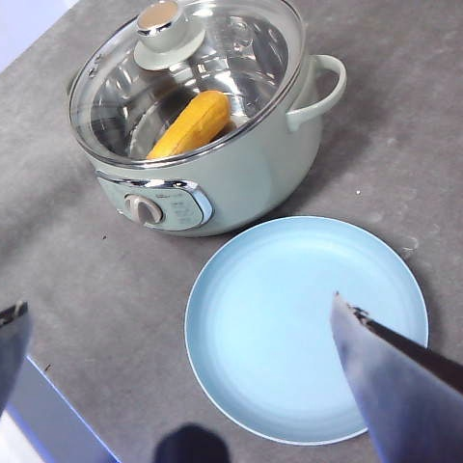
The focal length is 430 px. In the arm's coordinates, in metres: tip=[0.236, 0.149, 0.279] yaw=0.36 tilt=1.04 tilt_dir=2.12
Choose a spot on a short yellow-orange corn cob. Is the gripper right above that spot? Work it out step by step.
Short yellow-orange corn cob: at (192, 124)
Going straight down, the gripper lands at: (281, 461)
Offset right in the image ≈ -0.043 m
Offset up in the image ≈ 0.299 m
Image right, in the arm's axes = (cos(yaw), sin(yaw)) = (cos(0.36), sin(0.36)) = (0.936, 0.352)
Image up, in the arm's axes = (-sin(yaw), cos(yaw)) = (-0.352, 0.936)
Move = offset right × image right + offset up × image up = -0.043 × (0.936, 0.352) + 0.299 × (-0.352, 0.936) = (-0.145, 0.265) m
Target = tip + move = (0.236, 0.149) + (-0.145, 0.265) = (0.091, 0.414) m
Distance to move = √((-0.145)² + 0.265²) = 0.302 m
Lined up (within 0.02 m)? 0.302 ≥ 0.02, so no
